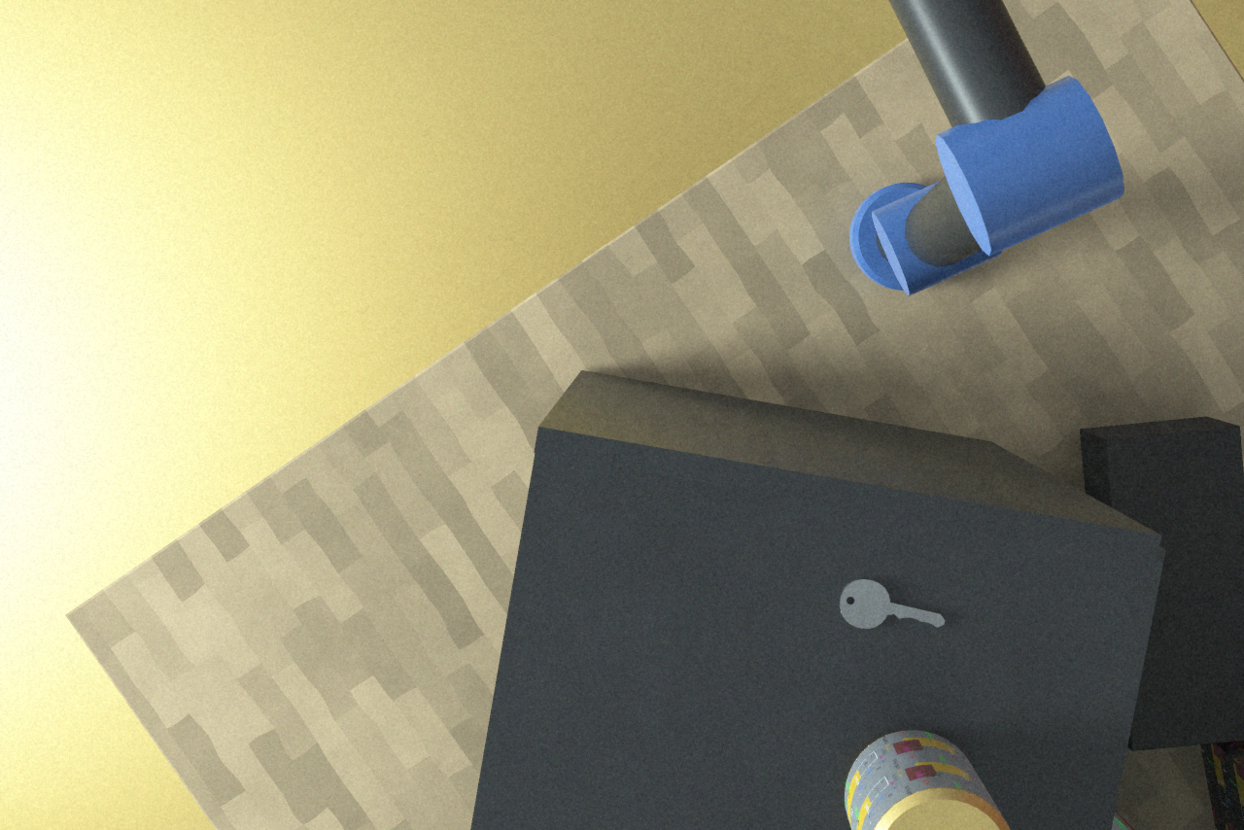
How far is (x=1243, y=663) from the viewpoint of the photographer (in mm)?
1476

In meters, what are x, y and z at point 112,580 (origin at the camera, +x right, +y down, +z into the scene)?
(-0.587, 0.191, 2.423)

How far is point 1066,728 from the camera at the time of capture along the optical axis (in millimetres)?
1035

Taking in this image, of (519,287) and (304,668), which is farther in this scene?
(519,287)

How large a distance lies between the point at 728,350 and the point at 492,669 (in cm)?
29.8

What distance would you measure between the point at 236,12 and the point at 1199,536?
1345 millimetres

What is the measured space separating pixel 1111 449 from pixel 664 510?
0.541 meters

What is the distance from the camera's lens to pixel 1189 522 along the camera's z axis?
57.85 inches

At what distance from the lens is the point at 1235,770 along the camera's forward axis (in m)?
1.472

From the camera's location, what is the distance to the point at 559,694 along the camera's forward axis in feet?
3.408

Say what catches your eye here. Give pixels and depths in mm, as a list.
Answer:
- key (878,605): 1029 mm

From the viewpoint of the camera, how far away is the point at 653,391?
146.1 centimetres

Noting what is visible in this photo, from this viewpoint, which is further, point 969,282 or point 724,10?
point 724,10

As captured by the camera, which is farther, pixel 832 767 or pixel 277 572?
pixel 277 572

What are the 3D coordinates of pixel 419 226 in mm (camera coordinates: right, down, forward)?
(-230, -213, 2386)

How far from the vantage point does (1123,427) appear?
1538mm

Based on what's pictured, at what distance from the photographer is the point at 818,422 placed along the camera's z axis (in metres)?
1.435

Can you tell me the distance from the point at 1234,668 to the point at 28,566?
4.796 feet
